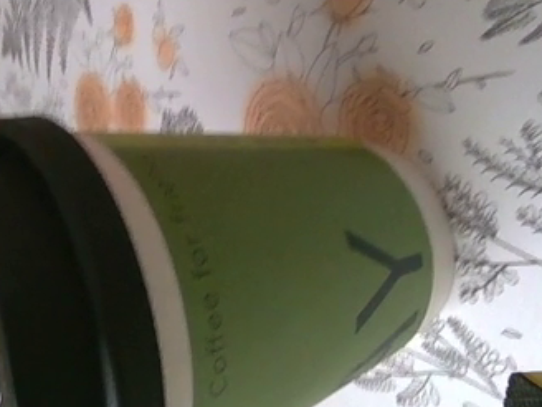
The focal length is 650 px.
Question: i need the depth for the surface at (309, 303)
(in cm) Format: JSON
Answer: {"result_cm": 13.3}

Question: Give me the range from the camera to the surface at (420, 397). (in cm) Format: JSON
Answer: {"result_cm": 19.8}

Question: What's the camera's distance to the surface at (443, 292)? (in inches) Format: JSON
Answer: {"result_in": 7.0}

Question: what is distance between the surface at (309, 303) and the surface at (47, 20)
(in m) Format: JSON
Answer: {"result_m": 0.295}

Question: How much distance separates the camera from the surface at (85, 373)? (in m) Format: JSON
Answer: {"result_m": 0.102}

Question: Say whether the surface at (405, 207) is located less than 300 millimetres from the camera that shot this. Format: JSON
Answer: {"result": true}

